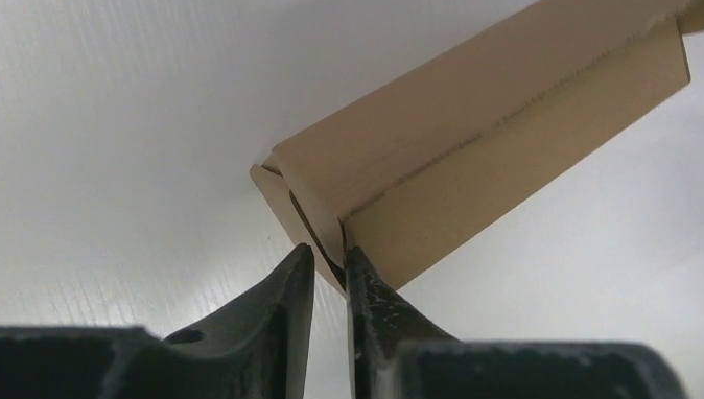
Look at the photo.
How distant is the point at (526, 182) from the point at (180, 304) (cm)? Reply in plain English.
17.2 centimetres or so.
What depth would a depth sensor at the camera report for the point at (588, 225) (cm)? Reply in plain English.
The point at (588, 225) sits about 30.7 centimetres away.
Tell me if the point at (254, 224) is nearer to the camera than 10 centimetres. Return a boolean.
false
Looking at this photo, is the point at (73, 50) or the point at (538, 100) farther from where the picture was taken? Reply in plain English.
Looks like the point at (73, 50).
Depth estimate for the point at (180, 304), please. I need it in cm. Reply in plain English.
Roughly 22.4 centimetres from the viewpoint.
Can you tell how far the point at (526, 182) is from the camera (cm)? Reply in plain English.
Depth: 17.5 centimetres.
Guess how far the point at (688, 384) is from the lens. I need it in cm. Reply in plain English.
It's roughly 37.4 centimetres from the lens.
